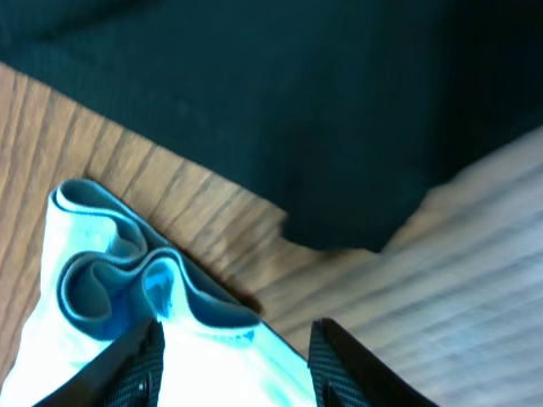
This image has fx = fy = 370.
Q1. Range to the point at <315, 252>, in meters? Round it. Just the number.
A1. 0.11

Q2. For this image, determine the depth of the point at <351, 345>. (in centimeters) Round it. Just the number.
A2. 8

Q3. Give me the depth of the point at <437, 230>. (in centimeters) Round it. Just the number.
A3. 10

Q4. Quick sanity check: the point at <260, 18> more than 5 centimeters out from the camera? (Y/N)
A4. Y

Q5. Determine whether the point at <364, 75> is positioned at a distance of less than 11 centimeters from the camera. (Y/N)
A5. Y

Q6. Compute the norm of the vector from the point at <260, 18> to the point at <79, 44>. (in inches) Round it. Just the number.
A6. 2

